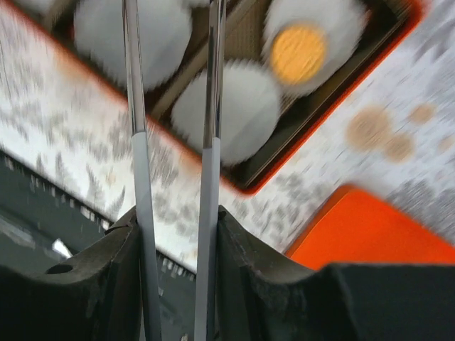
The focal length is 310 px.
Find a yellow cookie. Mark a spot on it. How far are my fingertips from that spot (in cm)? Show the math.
Where the fingertips would meet: at (180, 211), depth ≈ 14.9 cm
Yellow cookie: at (297, 57), depth ≈ 26.6 cm
Ahead = object depth − fingertip depth = 26.6 − 14.9 = 11.7 cm
Right of the fingertips ≈ 10.1 cm
Down from the fingertips ≈ -12.0 cm
Total distance = √(ahead² + right² + down²) = √(11.7² + 10.1² + (-12.0)²) = 19.6 cm
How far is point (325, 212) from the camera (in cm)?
32.8
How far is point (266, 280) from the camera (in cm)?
5.7
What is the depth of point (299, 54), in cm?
26.5
